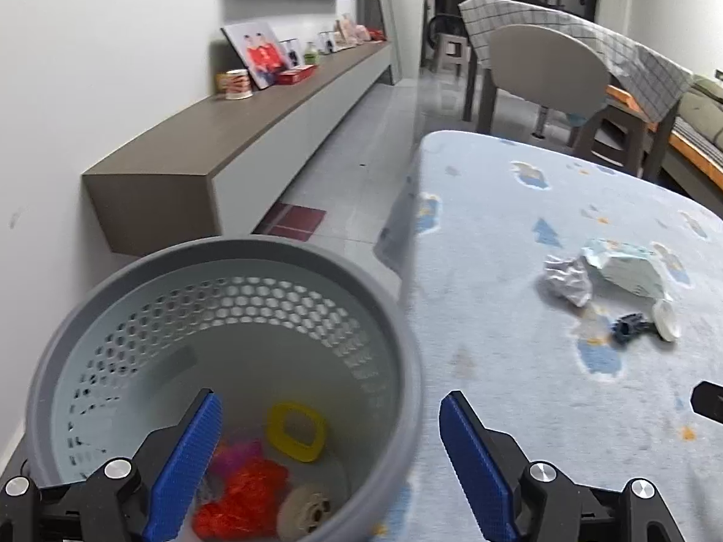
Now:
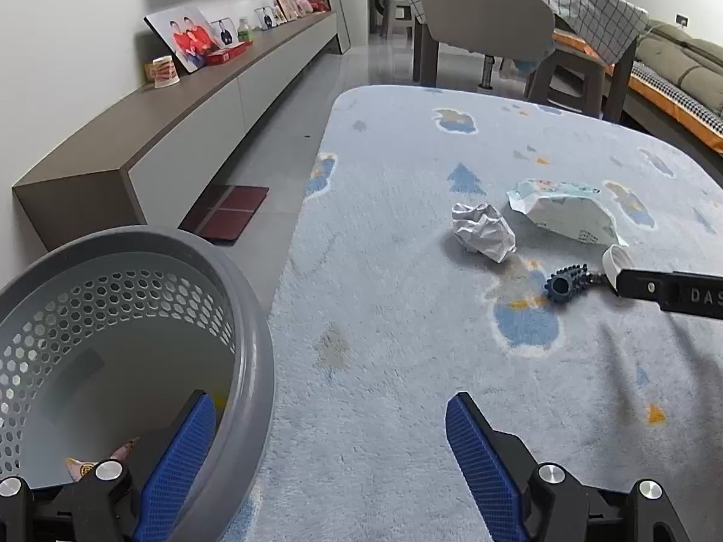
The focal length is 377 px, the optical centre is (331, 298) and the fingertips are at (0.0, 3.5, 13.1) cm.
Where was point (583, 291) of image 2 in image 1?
[638, 335]
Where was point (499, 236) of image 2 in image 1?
[581, 285]
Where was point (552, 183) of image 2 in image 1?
[618, 244]
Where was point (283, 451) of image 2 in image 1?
[433, 443]
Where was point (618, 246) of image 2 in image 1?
[665, 301]
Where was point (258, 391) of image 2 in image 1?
[421, 392]
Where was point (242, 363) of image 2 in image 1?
[409, 369]
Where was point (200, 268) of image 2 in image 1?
[340, 282]
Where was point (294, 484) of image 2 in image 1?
[443, 470]
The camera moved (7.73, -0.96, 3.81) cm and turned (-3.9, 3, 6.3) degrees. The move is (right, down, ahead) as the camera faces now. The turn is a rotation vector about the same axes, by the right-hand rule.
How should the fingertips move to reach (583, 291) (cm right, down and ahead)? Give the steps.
Same point in image 1: (638, 335)
Lens distortion: too large to triangulate
Depth ≈ 22.5 cm
Right of the camera ≈ 17.9 cm
Down from the camera ≈ -0.5 cm
From the fingertips = (right, down, depth) - fingertips = (17.9, -0.5, 22.5) - (0.0, 3.5, 13.1) = (17.9, -4.0, 9.4) cm
Would the fingertips close on that exact spot? no
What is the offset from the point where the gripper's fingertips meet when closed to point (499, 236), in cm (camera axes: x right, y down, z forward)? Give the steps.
Same point in image 1: (581, 285)
Lens distortion: too large to triangulate
Depth ≈ 23.6 cm
Right of the camera ≈ 11.4 cm
Down from the camera ≈ -4.3 cm
From the fingertips = (right, down, depth) - fingertips = (11.4, -4.3, 23.6) - (0.0, 3.5, 13.1) = (11.4, -7.8, 10.5) cm
Would the fingertips close on that exact spot? no
